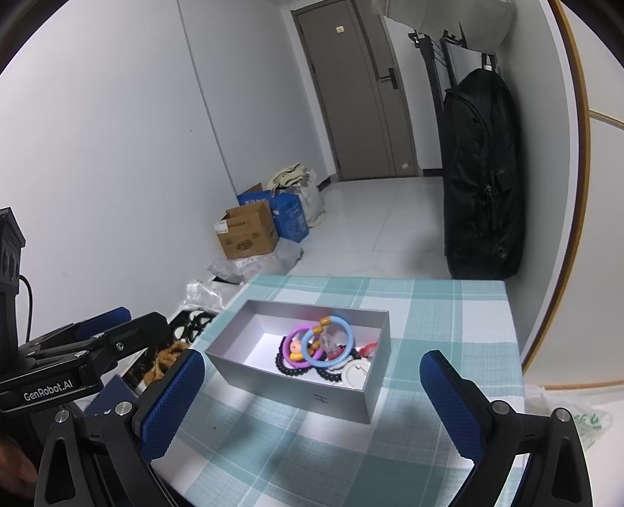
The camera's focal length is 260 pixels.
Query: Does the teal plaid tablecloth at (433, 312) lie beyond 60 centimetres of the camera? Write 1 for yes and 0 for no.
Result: 0
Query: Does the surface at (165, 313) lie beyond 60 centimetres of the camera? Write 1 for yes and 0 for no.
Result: 1
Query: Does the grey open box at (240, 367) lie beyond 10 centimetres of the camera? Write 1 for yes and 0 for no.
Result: 1
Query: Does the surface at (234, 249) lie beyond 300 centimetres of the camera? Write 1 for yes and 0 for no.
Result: 0
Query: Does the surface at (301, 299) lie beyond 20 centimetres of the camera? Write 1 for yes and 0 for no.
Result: 1
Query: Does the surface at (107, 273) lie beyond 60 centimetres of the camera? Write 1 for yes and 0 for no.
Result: 1
